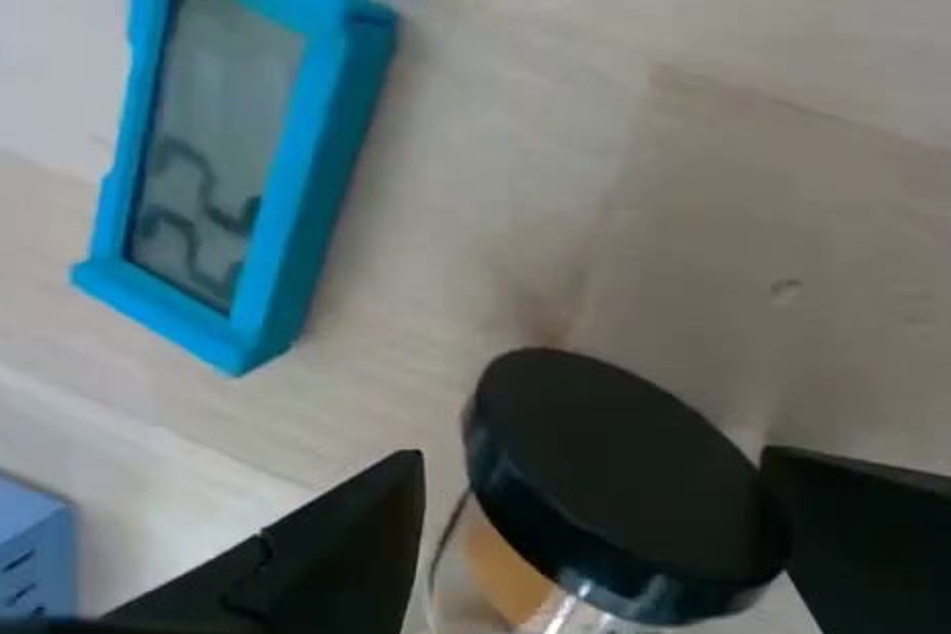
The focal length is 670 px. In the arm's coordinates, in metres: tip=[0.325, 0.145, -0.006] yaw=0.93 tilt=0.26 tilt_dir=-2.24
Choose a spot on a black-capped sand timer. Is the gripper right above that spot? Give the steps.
Black-capped sand timer: at (601, 511)
Where the gripper would land: (603, 479)
Offset right in the image: about 0.005 m
Offset up in the image: about 0.012 m, ignoring height (the point only appears below the landing spot because of the viewpoint)
Image right, in the arm's axes = (cos(yaw), sin(yaw)) = (cos(0.93), sin(0.93)) = (0.598, 0.802)
Image up, in the arm's axes = (-sin(yaw), cos(yaw)) = (-0.802, 0.598)
Move = offset right * image right + offset up * image up = 0.005 * (0.598, 0.802) + 0.012 * (-0.802, 0.598) = (-0.007, 0.011) m
Target = tip + move = (0.325, 0.145) + (-0.007, 0.011) = (0.318, 0.156) m
Distance to move = sqrt((-0.007)^2 + 0.011^2) = 0.013 m
Lined up (within 0.02 m)? 0.013 < 0.02, so yes
